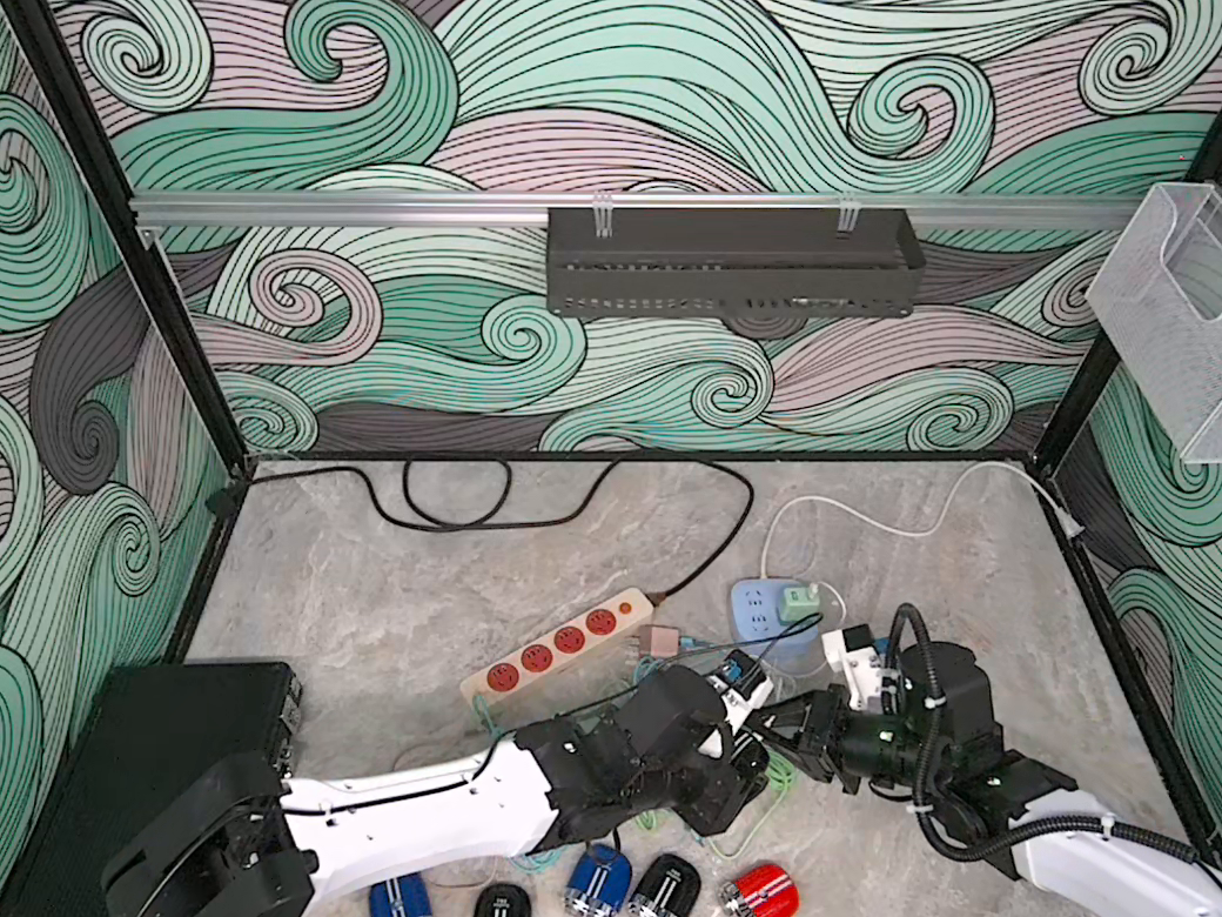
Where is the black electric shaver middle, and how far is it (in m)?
(667, 889), 0.820 m
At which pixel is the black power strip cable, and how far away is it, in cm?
(441, 489), 120.8 cm
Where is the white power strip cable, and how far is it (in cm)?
(1071, 526), 119.0 cm
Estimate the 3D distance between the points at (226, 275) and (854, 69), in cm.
76.3
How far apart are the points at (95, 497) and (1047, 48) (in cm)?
111.1
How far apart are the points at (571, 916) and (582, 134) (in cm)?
79.7
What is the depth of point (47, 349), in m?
0.869
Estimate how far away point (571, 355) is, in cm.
115.8
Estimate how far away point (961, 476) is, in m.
1.214
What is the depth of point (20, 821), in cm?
82.4
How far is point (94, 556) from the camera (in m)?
0.951
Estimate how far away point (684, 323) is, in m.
1.114
